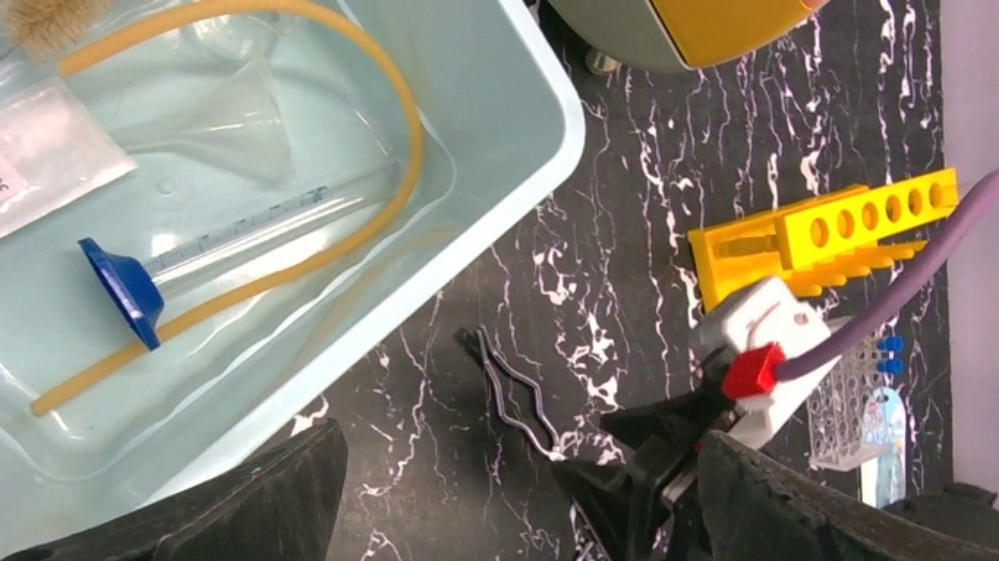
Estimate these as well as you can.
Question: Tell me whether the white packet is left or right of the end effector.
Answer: left

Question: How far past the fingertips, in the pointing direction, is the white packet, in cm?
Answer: 16.9

